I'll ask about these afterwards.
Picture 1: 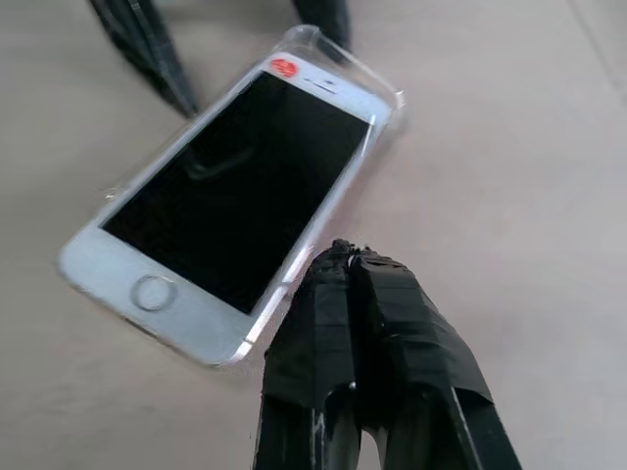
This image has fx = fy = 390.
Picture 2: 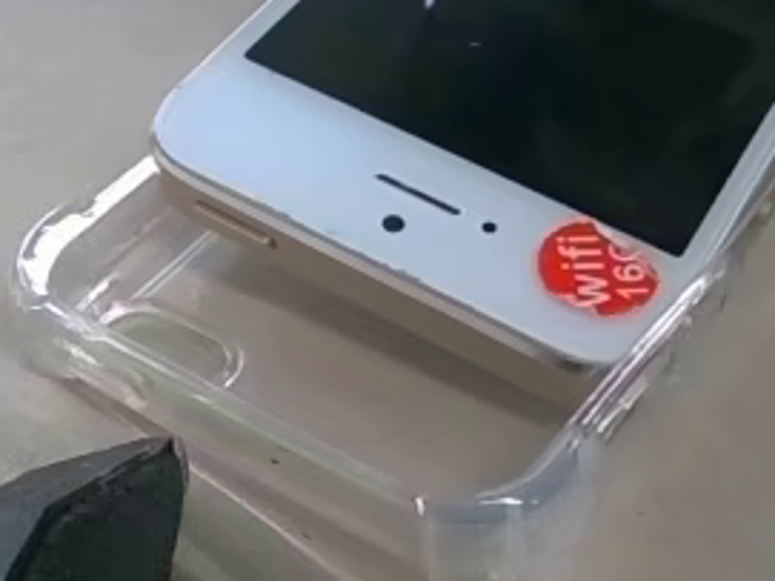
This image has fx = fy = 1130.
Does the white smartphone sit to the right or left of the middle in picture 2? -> right
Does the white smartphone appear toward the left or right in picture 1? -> left
